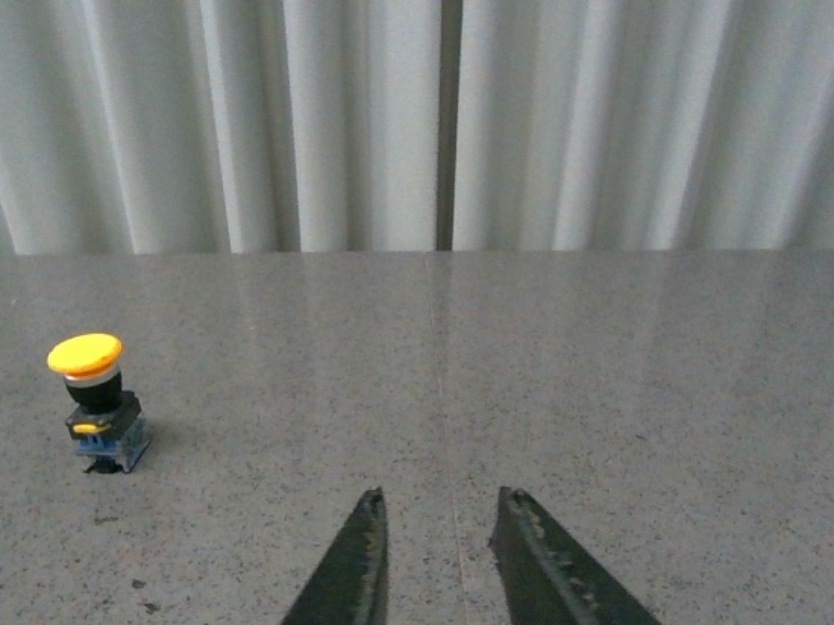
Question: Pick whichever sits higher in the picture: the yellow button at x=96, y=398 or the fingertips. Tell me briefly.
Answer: In the picture, the yellow button at x=96, y=398 appears higher than the fingertips.

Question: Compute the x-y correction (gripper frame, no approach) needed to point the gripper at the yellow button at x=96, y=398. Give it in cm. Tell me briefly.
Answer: Shift 16.0 centimeters left and 10.9 centimeters down.

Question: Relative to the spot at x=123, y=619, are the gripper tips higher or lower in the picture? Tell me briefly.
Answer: In the picture, the gripper tips appear higher than the spot at x=123, y=619.

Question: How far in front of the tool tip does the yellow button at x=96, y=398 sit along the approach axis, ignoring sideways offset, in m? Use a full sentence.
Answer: Moving straight along its axis, the tool tip reaches the level of the yellow button at x=96, y=398 after 0.202 meters.

